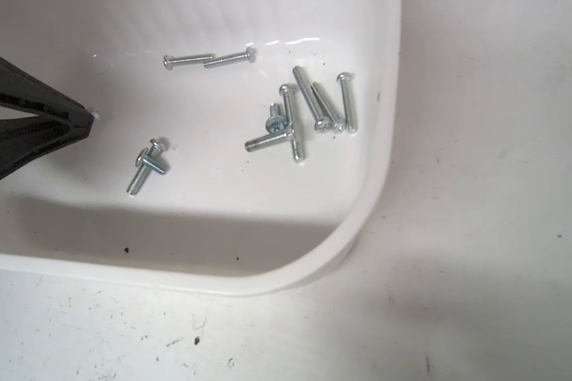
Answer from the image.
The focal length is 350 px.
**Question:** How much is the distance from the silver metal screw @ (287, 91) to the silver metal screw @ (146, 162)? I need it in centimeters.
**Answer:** 9

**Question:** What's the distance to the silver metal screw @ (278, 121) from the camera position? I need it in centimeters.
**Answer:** 19

